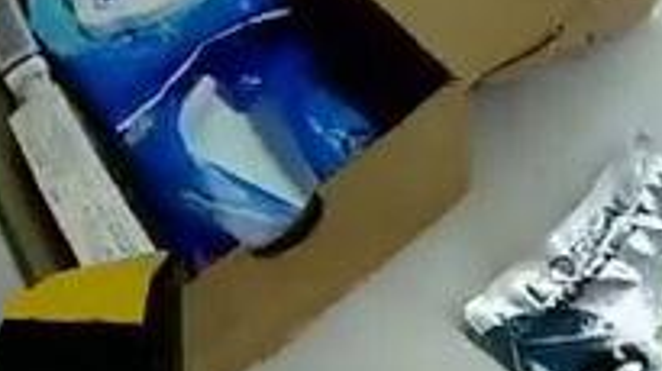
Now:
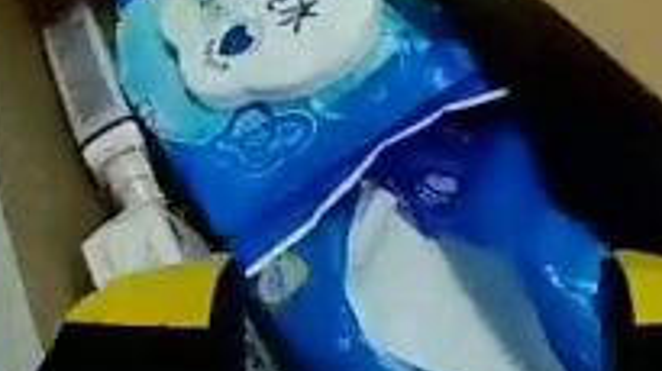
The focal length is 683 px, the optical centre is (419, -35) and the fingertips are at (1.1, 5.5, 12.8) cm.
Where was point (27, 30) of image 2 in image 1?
out of view
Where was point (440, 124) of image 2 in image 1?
[247, 34]
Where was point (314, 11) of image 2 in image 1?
out of view
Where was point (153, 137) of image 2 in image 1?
[53, 58]
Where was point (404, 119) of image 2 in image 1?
[221, 27]
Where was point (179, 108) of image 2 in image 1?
[73, 38]
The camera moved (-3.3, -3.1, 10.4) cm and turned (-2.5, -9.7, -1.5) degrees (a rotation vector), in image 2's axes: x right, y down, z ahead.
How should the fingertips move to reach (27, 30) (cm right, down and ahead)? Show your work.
In image 1: out of view, so can't triangulate
Estimated depth ≈ 26.1 cm
Right of the camera ≈ -17.1 cm
Down from the camera ≈ 2.8 cm
Offset = (right, down, depth) - fingertips = (-17.1, 2.8, 26.1) - (1.1, 5.5, 12.8) = (-18.2, -2.7, 13.3) cm
Between the fingers? no
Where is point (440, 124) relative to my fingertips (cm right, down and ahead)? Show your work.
In image 1: (247, 34)
Lens distortion: small
Without the rotation = (247, 34) rotated by (2.5, 9.7, 1.5) degrees = (365, 0)
Shift in y = 0 - 124 = -124 px
Pixels from centre = 0 - (-35) = 35 px
Depth = (focal length · move down - pixels from centre · move ahead) / shift = (683 · (-3.1) - 35 · 10.4) / (-124) = (-2117.3 - 364) / (-124) = -2481.3 / (-124) = 20.0 cm
Right of the camera = (x - centre x) · depth / focal length = (440 - 419) · 20.0 / 683 = 0.6 cm
Down from the camera = (y - centre y) · depth / focal length = (124 - (-35)) · 20.0 / 683 = 4.7 cm
Offset = (right, down, depth) - fingertips = (0.6, 4.7, 20.0) - (1.1, 5.5, 12.8) = (-0.5, -0.8, 7.2) cm
Between the fingers? no
